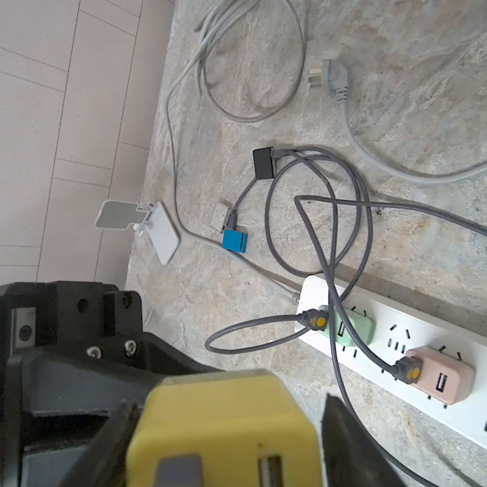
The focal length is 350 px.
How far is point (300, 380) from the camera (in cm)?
44.0
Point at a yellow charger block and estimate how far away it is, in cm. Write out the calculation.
Location: (232, 418)
Opposite edges: (132, 438), (317, 438)
Size in the image = 317 − 132 = 185 px
Actual size ≈ 3.8 cm
Depth = focal length × actual size / size in the image = 350 × 3.8 / 185 = 7.2 cm
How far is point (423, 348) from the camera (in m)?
0.298
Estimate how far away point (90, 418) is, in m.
0.136
